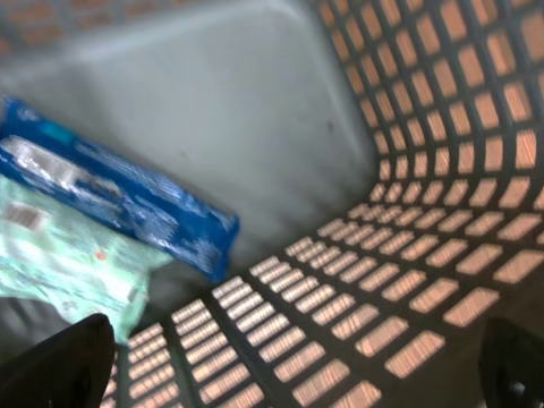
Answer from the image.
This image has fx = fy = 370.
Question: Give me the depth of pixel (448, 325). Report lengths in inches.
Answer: 6.8

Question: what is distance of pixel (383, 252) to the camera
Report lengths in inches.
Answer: 10.5

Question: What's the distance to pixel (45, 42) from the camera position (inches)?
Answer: 11.0

